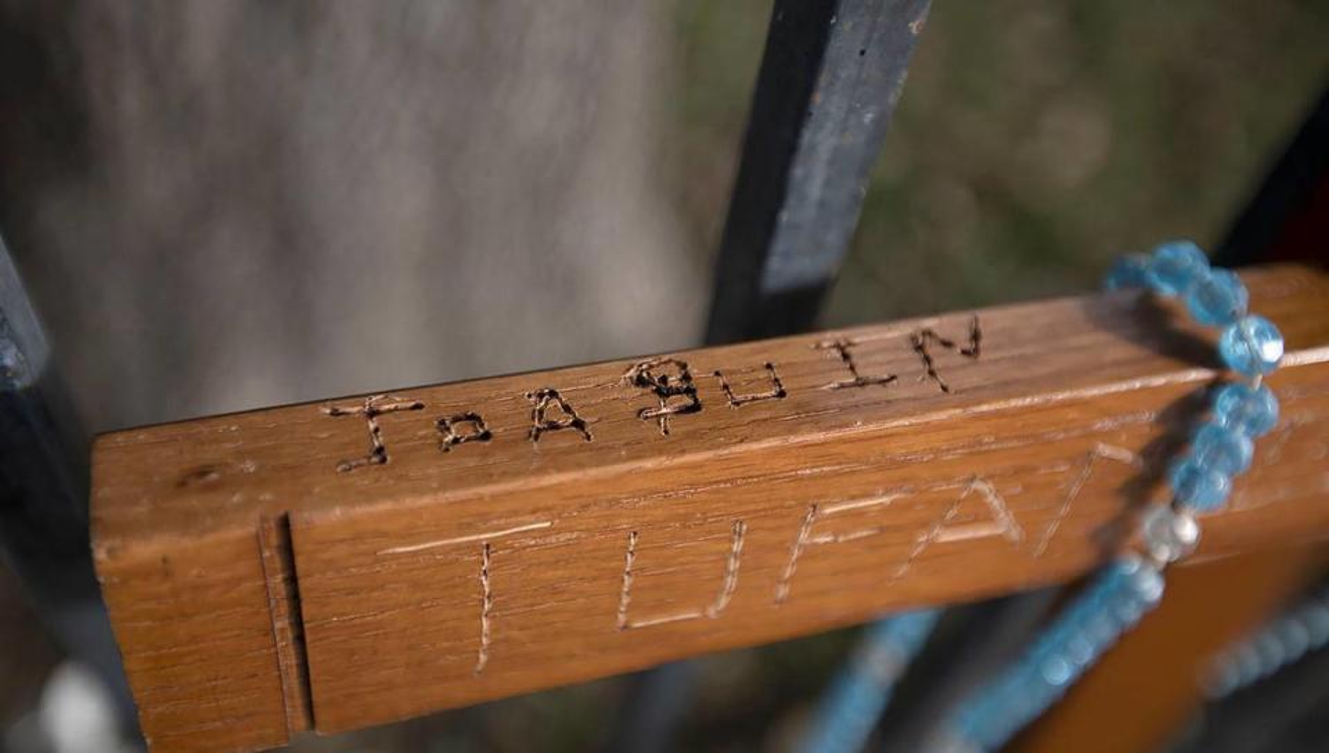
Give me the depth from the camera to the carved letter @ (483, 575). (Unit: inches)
Roughly 9.4 in.
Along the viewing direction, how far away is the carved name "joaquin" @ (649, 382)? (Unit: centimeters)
24.4 cm.
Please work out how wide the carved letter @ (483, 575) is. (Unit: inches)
Roughly 1.1 in.
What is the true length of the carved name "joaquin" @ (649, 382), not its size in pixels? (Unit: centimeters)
I make the carved name "joaquin" @ (649, 382) about 10.0 cm.
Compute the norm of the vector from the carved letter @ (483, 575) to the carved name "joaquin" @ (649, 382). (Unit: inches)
roughly 1.5 in
